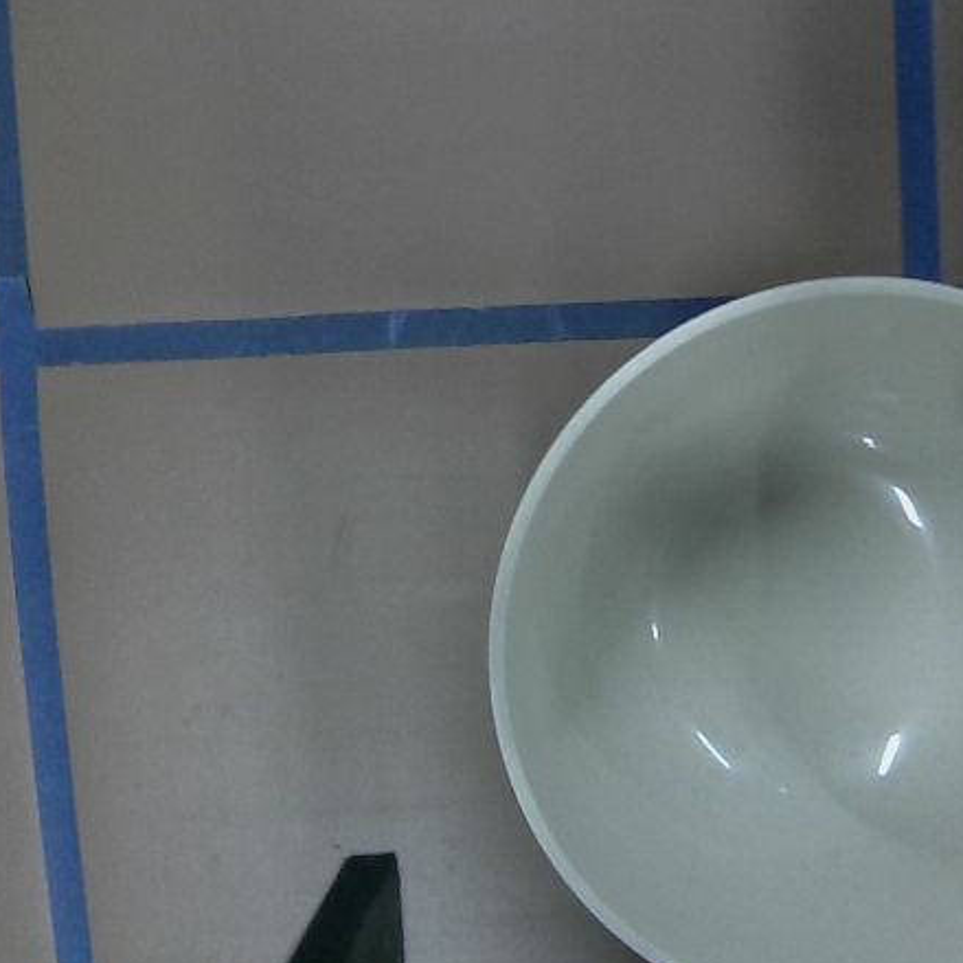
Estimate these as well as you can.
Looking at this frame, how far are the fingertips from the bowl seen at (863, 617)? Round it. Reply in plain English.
Roughly 0.12 metres.

